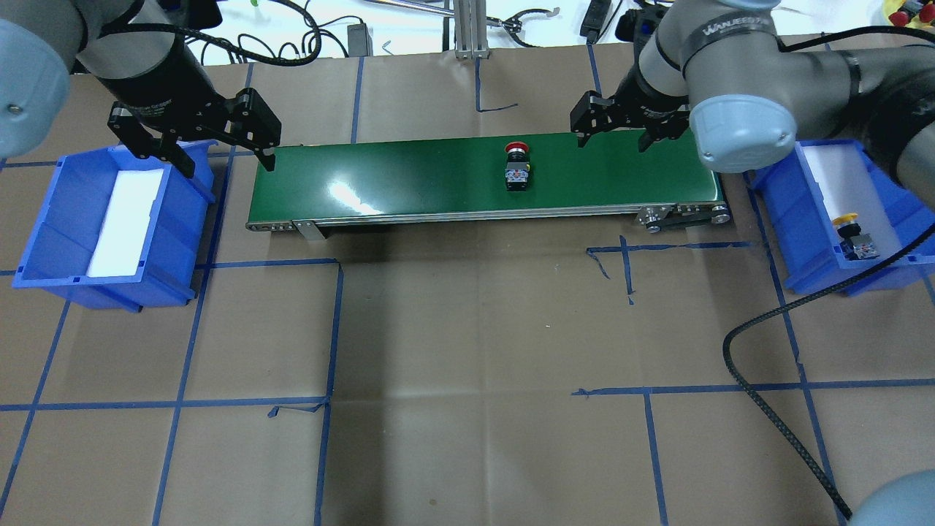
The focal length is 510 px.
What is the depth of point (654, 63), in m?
0.530
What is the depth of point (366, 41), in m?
1.214
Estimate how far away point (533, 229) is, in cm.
90.1
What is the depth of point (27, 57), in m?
0.274
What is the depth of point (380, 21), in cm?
123.9
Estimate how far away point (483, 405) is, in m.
0.777
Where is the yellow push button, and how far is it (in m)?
(856, 246), 0.797 m
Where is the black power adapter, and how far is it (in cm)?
(359, 39), 120.9 cm
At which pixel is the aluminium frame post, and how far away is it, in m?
(470, 16), 0.974 m
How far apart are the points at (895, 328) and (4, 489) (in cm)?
138.7
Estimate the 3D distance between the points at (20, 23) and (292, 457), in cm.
64.9
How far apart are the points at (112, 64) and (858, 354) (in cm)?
99.9
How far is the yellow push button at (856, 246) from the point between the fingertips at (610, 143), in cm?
43.2
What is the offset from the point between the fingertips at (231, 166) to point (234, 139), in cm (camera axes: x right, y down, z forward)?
3.5, -1.4, -6.8
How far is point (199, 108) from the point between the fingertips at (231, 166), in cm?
12.2
